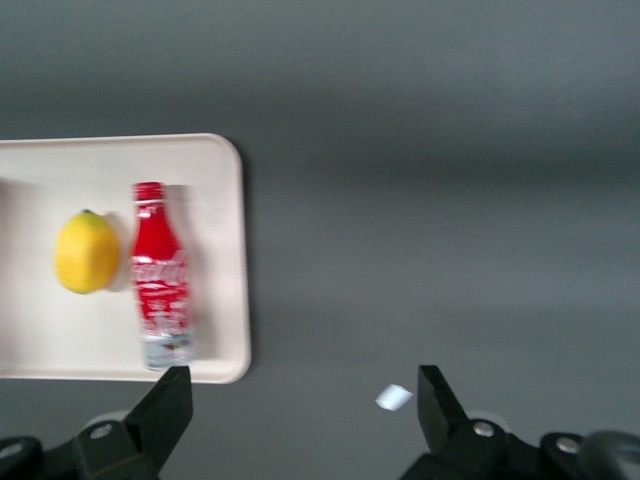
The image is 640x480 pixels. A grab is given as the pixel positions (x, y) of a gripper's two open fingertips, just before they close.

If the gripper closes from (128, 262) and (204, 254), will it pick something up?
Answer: Yes

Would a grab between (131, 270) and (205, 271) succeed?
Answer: Yes

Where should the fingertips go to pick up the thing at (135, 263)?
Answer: [[131, 274], [206, 272]]

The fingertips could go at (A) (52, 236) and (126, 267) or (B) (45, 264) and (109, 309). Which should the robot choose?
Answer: A

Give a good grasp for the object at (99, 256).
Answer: [[53, 245], [126, 262]]

